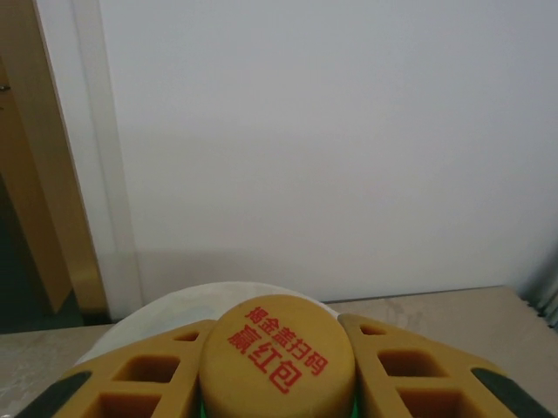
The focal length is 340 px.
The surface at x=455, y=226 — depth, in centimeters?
68 centimeters
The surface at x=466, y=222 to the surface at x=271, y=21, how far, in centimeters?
54 centimeters
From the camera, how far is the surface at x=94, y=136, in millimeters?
456 millimeters
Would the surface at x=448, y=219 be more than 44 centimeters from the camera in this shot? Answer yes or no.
yes
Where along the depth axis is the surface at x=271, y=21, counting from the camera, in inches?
16 inches
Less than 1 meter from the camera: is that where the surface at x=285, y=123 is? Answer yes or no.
yes
